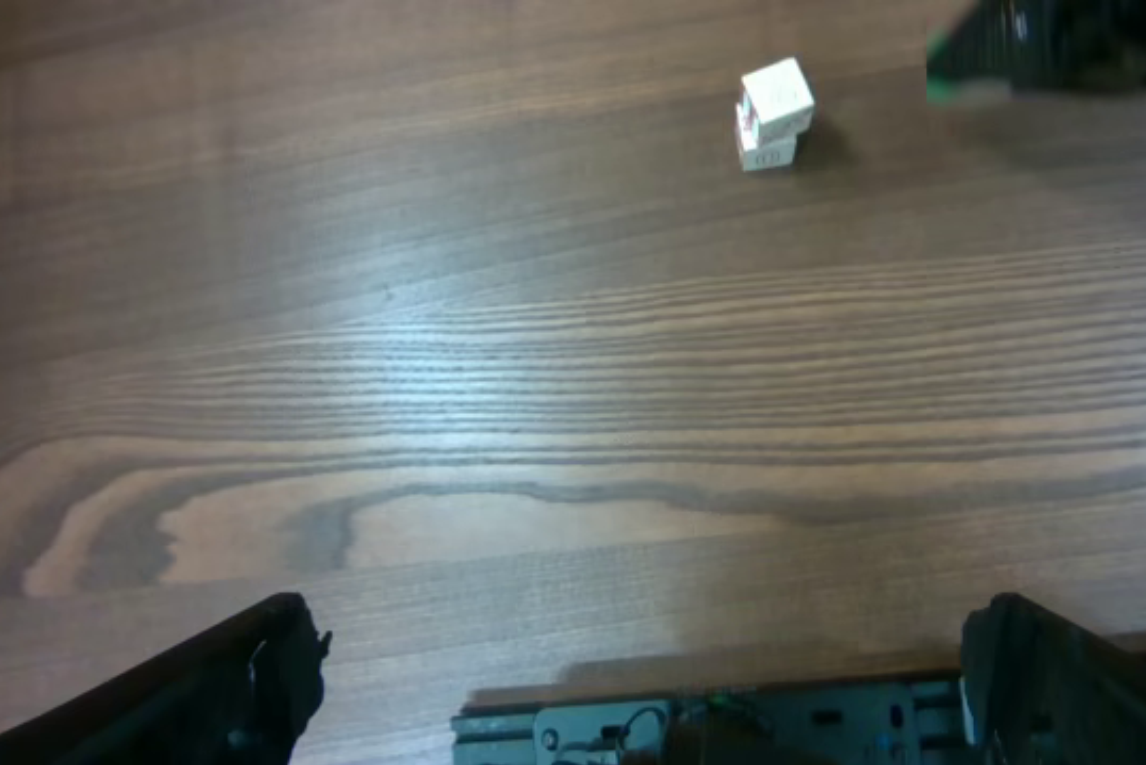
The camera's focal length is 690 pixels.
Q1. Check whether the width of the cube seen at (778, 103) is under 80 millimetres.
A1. Yep

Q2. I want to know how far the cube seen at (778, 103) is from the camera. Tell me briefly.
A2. The distance from the camera to the cube seen at (778, 103) is 360 millimetres.

